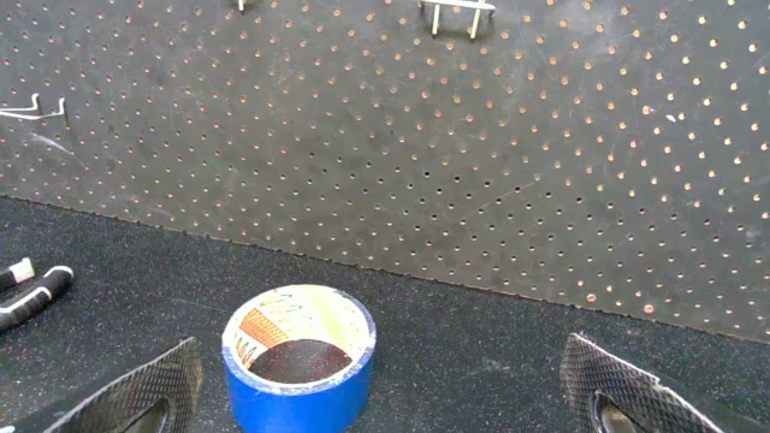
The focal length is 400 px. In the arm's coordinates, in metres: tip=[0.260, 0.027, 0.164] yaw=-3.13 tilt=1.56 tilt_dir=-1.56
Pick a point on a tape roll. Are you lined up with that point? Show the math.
Tape roll: pixel (298, 354)
Going straight down, the gripper lands: below the image
Error right in the image ≈ -0.046 m
Error up in the image ≈ 0.126 m
Image right, in the arm's axes = (cos(yaw), sin(yaw)) = (cos(-3.13), sin(-3.13)) = (-1.000, -0.012)
Image up, in the arm's axes = (-sin(yaw), cos(yaw)) = (0.012, -1.000)
Move = error right × image right + error up × image up = -0.046 × (-1.000, -0.012) + 0.126 × (0.012, -1.000) = (0.048, -0.125) m
New position = tip + move = (0.260, 0.027) + (0.048, -0.125) = (0.308, -0.098) m
Length of the move = √(0.048² + (-0.125)²) = 0.134 m
Lined up (within 0.02 m)? 0.134 ≥ 0.02, so no
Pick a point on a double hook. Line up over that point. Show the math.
Double hook: pixel (474, 23)
Going straight down, the gripper lands: below the image
Error right in the image ≈ 0.053 m
Error up in the image ≈ 0.245 m
Image right, in the arm's axes = (cos(yaw), sin(yaw)) = (cos(-3.13), sin(-3.13)) = (-1.000, -0.012)
Image up, in the arm's axes = (-sin(yaw), cos(yaw)) = (0.012, -1.000)
Move = error right × image right + error up × image up = 0.053 × (-1.000, -0.012) + 0.245 × (0.012, -1.000) = (-0.050, -0.246) m
New position = tip + move = (0.260, 0.027) + (-0.050, -0.246) = (0.210, -0.219) m
Length of the move = √((-0.050)² + (-0.246)²) = 0.251 m
Lined up before moving (within 0.02 m)? 0.251 ≥ 0.02, so no
